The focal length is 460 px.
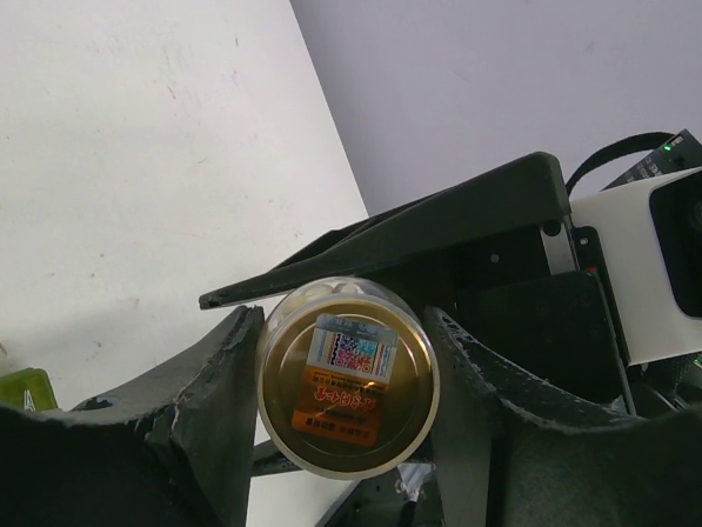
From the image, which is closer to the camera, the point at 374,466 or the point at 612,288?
the point at 374,466

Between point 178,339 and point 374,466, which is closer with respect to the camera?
point 374,466

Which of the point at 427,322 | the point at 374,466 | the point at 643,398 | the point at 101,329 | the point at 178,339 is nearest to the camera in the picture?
the point at 374,466

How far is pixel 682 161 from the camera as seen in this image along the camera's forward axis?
18.4 centimetres

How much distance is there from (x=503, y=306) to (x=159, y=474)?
0.13 meters

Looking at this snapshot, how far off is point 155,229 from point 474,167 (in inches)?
16.82

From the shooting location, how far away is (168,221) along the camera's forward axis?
377 millimetres

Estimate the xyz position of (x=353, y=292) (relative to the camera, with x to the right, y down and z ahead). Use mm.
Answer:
(0, 6, 103)

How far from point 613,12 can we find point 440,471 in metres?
0.60

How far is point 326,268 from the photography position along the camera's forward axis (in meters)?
0.15

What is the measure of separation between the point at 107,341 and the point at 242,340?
0.790 ft

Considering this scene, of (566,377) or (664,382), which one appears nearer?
(566,377)

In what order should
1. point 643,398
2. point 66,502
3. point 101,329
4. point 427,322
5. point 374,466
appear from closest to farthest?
point 66,502, point 374,466, point 427,322, point 643,398, point 101,329

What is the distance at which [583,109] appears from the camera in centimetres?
55.8

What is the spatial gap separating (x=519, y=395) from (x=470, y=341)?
32 mm

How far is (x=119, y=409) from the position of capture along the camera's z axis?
0.218 ft

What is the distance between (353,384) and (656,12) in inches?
24.14

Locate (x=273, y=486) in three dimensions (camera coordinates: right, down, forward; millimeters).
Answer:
(-65, 186, 382)

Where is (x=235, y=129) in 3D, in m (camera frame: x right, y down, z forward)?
(-0.121, -0.140, 0.481)

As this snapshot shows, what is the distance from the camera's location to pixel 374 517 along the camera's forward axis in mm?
420

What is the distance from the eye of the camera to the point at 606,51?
53.7cm

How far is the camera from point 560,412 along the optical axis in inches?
2.66

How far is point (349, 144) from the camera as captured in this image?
0.70 meters
